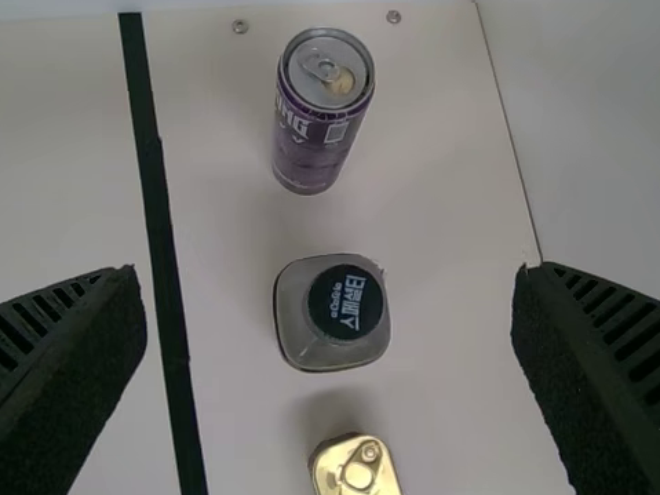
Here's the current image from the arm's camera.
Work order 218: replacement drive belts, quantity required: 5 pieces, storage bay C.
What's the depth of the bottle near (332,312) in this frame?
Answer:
about 10.5 inches
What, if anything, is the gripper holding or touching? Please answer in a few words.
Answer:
Nothing at all.
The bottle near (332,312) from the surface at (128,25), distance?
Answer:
about 13.3 inches
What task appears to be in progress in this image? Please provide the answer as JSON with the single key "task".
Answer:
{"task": "approaching items on a light-coloured surface, possibly to pick one up"}
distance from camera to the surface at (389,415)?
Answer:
about 16.5 inches
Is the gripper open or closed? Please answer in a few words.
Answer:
It is open.
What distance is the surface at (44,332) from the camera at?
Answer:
about 3.6 inches
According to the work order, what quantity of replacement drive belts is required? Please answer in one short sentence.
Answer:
The work order requires 5 pieces.
